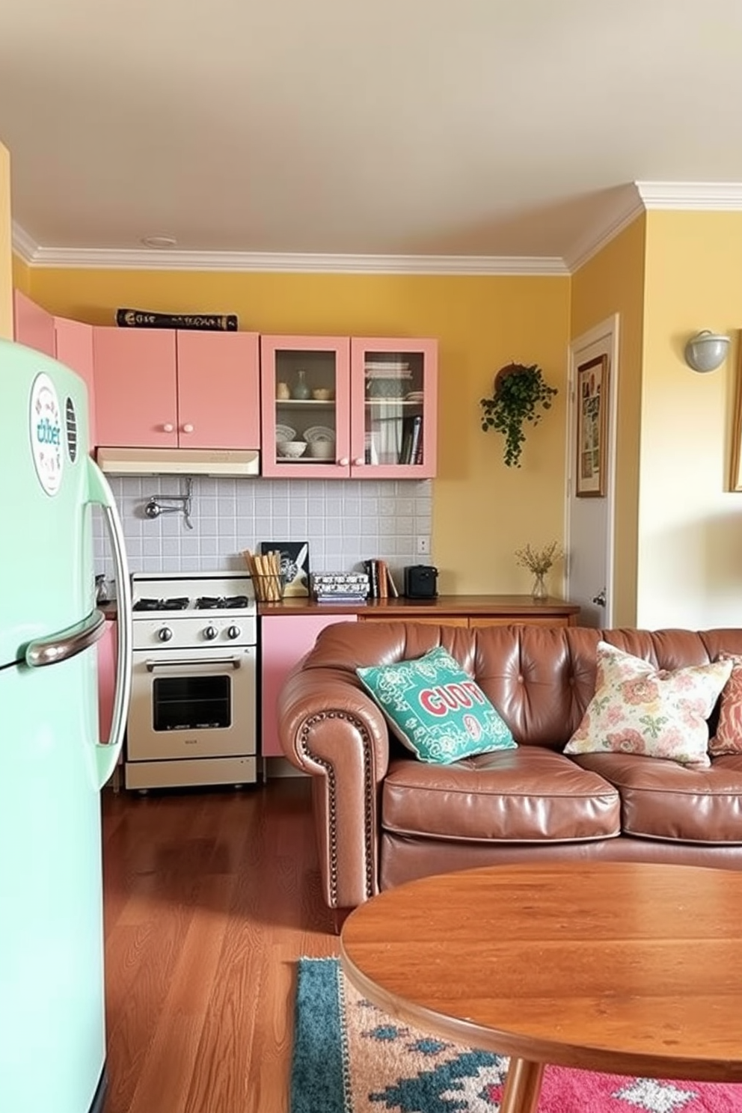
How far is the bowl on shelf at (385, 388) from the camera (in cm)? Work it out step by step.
Edges: (365, 388), (408, 388)
Physical size ~ 21.5 cm
Size in the image = 408 - 365 = 43 px
Focal length ~ 800 px
Distance from the camera = focal length * physical size / size in the image = 800 * 21.5 / 43 = 400.0 cm
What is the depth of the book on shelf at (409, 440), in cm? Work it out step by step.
Edges: (412, 416), (410, 465)
Physical size ~ 24.1 cm
Size in the image = sqrt((412 - 410)**2 + (465 - 416)**2) = 49 px
Distance from the camera = focal length * physical size / size in the image = 800 * 24.1 / 49 = 393.5 cm
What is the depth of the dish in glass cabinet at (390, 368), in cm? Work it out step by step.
Edges: (364, 368), (409, 369)
Physical size ~ 22.0 cm
Size in the image = sqrt((409 - 364)**2 + (369 - 368)**2) = 45 px
Distance from the camera = focal length * physical size / size in the image = 800 * 22.0 / 45 = 391.1 cm
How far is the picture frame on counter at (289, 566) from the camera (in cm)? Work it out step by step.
Edges: (285, 541), (285, 597)
Physical size ~ 29.6 cm
Size in the image = 597 - 541 = 56 px
Distance from the camera = focal length * physical size / size in the image = 800 * 29.6 / 56 = 422.9 cm
